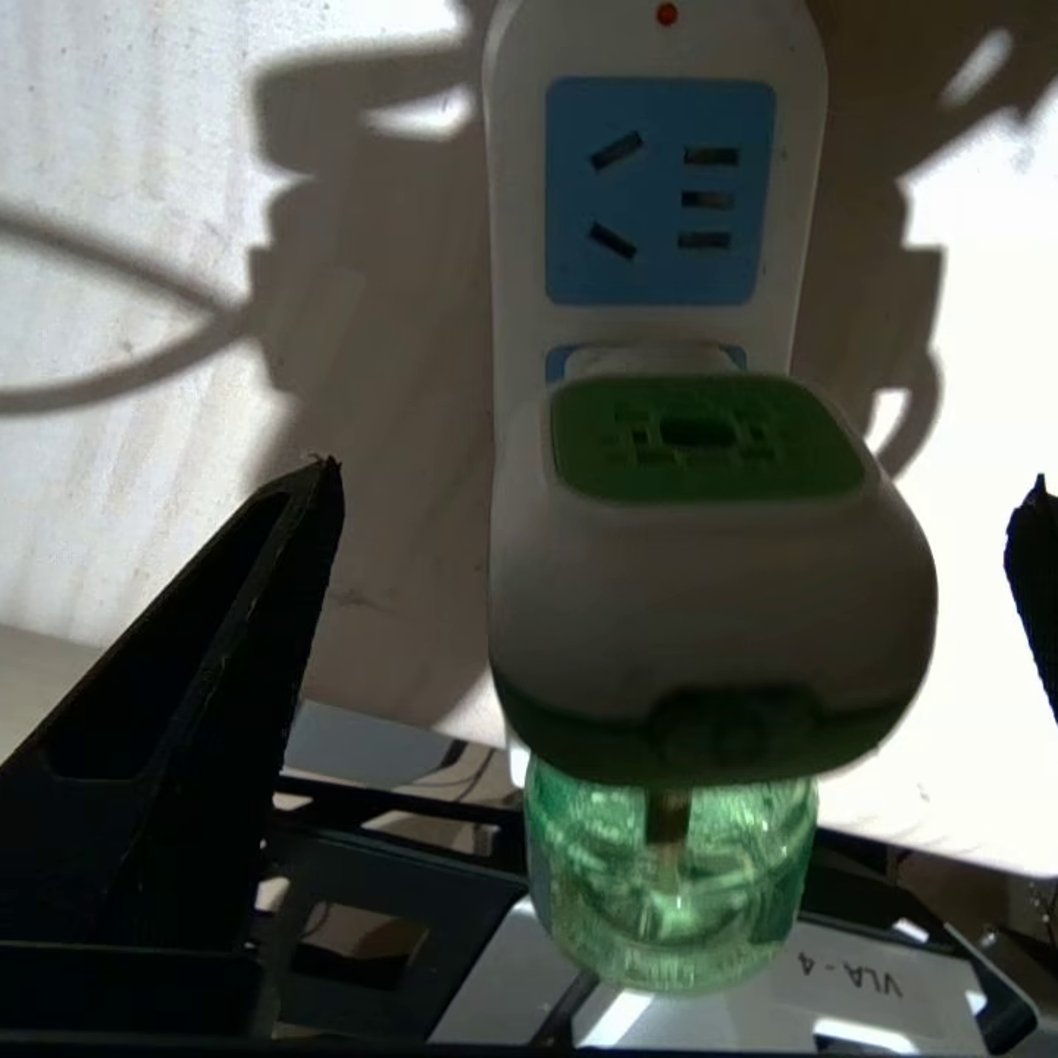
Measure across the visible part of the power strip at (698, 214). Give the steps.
Real span ≈ 4.4 cm
Edge pixels: (491, 222), (811, 211)
Span in the image = √((811 − 491)² + (222 − 211)²) = 320 px
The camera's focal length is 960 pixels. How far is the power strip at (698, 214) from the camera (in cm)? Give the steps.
Depth = focal length × real span / span in the image = 960 × 4.4 / 320 = 13.2 cm
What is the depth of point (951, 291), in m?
0.195
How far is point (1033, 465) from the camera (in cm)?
21.7
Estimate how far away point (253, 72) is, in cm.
16.7
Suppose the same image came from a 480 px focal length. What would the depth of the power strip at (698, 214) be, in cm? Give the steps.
Depth = focal length × real span / span in the image = 480 × 4.4 / 320 = 6.6 cm
